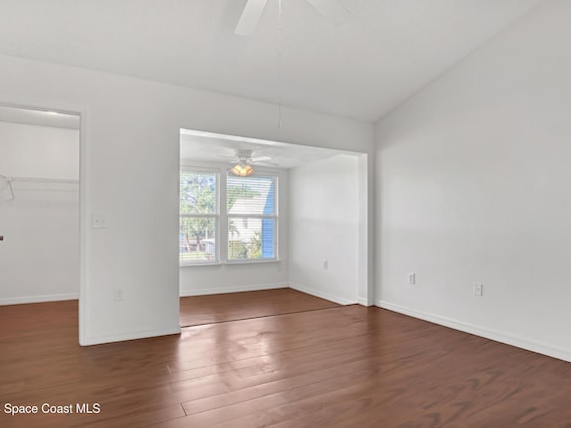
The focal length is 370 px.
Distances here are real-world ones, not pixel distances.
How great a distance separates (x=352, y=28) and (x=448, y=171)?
1.89 m

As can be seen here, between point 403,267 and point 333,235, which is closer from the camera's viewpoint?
point 403,267

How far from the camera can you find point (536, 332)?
132 inches

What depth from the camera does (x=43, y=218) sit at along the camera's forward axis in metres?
5.29

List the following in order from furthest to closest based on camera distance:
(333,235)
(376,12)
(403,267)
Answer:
(333,235), (403,267), (376,12)

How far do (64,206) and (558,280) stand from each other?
6024mm

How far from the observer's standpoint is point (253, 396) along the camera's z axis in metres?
2.44

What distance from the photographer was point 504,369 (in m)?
2.93

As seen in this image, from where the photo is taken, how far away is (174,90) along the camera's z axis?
12.4ft

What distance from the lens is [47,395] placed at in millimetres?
2439

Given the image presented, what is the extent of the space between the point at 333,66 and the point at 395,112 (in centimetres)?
137

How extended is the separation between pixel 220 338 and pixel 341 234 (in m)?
2.89

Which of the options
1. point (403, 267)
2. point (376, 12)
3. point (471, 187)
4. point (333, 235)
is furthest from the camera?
point (333, 235)

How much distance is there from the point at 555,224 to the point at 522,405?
1655mm

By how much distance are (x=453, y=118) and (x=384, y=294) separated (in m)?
2.35

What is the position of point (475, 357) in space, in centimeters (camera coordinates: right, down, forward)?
(162, 123, 318)

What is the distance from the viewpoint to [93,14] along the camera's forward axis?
2.82 meters

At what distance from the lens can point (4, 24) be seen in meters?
2.79

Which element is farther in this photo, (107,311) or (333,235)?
(333,235)

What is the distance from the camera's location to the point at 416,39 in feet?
11.8

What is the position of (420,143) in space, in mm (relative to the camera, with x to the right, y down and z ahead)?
(1631, -845, 4487)

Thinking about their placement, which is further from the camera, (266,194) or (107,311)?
(266,194)

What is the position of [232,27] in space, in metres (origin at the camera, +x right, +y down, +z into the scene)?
(-0.45, -1.57, 3.14)
